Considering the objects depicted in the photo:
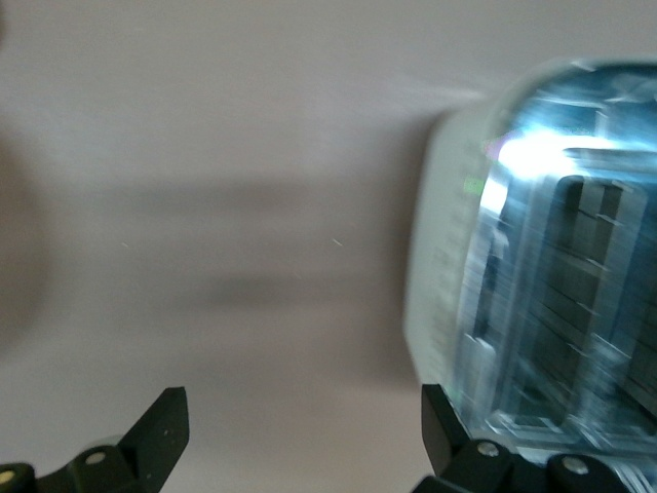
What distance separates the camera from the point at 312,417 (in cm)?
42.3

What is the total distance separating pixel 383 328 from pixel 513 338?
0.20 m

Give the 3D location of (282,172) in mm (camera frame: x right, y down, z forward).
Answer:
(-45, -70, 366)

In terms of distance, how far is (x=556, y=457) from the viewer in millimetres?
100

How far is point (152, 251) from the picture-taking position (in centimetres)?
38.8

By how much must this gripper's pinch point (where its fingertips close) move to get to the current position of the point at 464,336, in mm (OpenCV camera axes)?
(81, -13, 44)

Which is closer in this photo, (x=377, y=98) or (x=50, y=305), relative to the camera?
(x=377, y=98)

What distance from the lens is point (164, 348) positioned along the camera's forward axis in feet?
1.35

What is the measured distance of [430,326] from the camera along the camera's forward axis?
0.26 m

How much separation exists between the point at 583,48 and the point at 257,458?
20.07 inches

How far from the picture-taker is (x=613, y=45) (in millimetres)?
330

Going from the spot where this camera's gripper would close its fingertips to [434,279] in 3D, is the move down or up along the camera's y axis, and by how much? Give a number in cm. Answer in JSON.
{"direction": "up", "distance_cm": 3.9}

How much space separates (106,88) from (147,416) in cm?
33.6

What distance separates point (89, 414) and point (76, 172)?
0.864ft

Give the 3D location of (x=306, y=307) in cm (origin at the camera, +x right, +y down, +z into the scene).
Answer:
(-2.5, 5.9, 39.5)

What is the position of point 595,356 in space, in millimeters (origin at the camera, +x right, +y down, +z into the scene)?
(141, 58, 210)

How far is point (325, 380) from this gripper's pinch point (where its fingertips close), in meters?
0.26

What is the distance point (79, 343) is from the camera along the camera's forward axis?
16.31 inches

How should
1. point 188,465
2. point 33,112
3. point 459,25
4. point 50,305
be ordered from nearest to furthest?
point 459,25 < point 33,112 < point 50,305 < point 188,465

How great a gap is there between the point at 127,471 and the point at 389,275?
30.7 cm

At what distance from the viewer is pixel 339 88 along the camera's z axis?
1.142 feet

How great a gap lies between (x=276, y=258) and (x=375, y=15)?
231 mm

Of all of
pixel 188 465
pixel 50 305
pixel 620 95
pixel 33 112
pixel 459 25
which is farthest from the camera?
pixel 188 465

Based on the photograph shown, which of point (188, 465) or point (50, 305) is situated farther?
point (188, 465)

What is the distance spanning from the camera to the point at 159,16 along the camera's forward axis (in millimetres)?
341

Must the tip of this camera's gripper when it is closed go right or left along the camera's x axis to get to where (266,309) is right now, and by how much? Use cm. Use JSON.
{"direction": "left", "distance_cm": 5.4}

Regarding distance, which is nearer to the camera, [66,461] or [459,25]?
[459,25]
